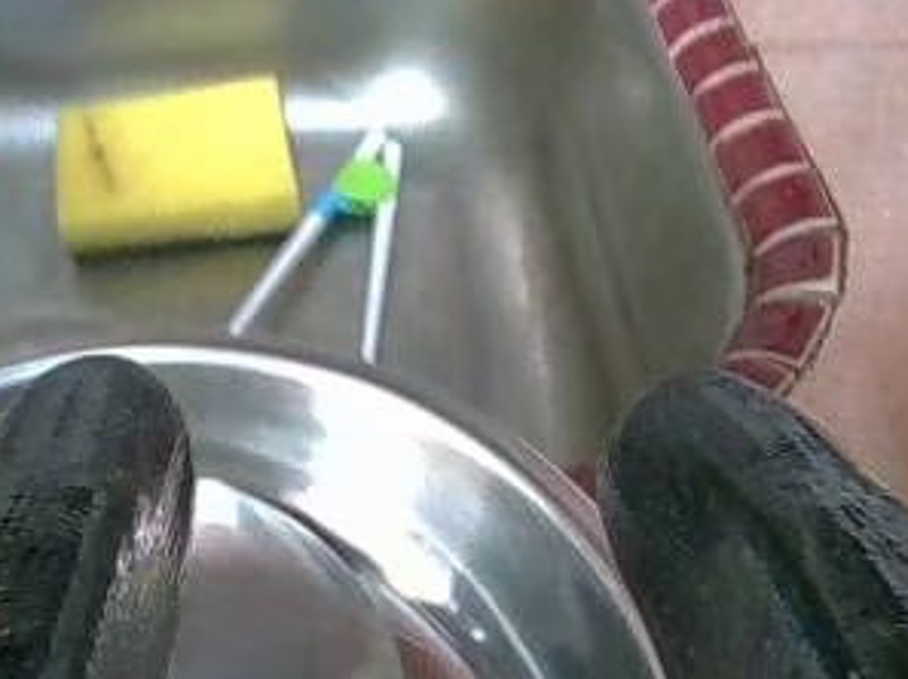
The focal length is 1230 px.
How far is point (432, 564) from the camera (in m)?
0.187
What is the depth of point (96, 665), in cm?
6.8
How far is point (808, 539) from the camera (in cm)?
7.5
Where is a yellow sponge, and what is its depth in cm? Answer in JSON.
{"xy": [191, 163], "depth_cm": 48.6}
